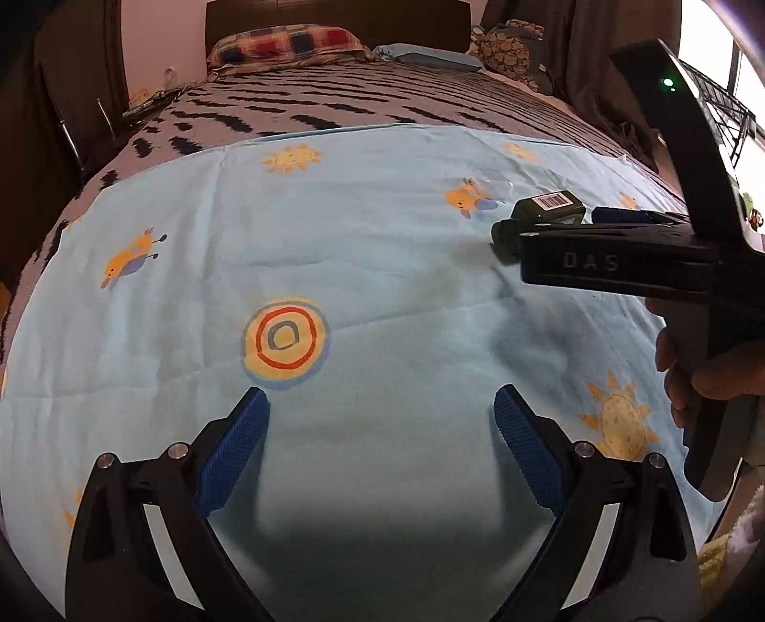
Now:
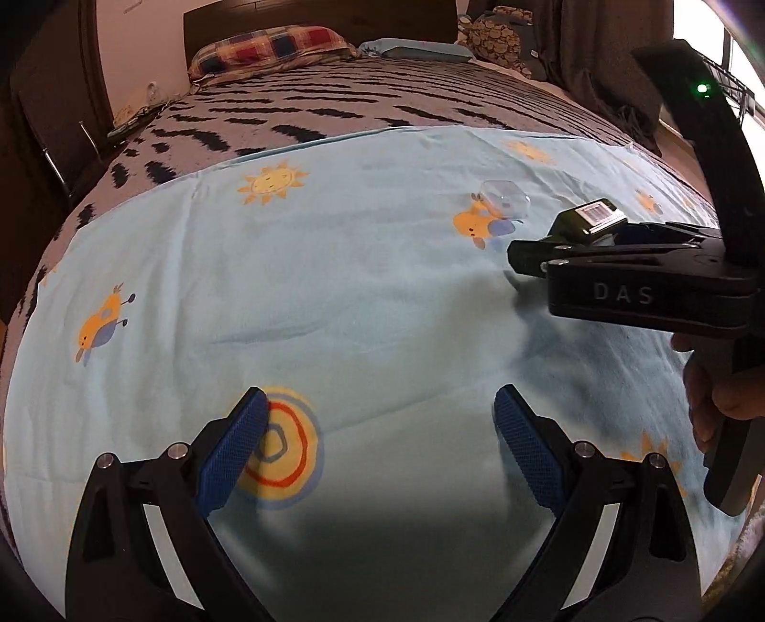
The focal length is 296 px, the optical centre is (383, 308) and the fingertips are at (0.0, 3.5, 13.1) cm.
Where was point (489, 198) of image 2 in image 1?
[478, 182]
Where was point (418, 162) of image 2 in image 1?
[419, 152]
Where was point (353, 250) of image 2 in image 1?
[361, 211]
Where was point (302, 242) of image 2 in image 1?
[319, 202]
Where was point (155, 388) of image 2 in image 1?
[181, 304]
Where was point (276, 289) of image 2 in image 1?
[295, 233]
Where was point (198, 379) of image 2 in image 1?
[224, 295]
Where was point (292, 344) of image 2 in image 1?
[307, 270]
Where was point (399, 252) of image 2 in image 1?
[399, 214]
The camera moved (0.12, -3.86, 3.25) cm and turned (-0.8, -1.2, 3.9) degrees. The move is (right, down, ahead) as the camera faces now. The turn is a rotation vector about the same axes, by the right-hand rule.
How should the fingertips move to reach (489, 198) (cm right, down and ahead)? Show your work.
Match in image 1: (478, 182)
Lens distortion: too large to triangulate
Depth by eye ~ 21.1 cm
Right of the camera ~ 8.4 cm
Down from the camera ~ -8.7 cm
Offset = (right, down, depth) - fingertips = (8.4, -8.7, 21.1) - (0.0, 3.5, 13.1) = (8.4, -12.2, 8.0) cm
Between the fingers? no
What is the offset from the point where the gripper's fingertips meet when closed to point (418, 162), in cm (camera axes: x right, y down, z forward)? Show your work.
Match in image 1: (419, 152)
Lens distortion: too large to triangulate
Depth by eye ~ 24.6 cm
Right of the camera ~ 3.2 cm
Down from the camera ~ -13.3 cm
Offset = (right, down, depth) - fingertips = (3.2, -13.3, 24.6) - (0.0, 3.5, 13.1) = (3.2, -16.8, 11.5) cm
Between the fingers? no
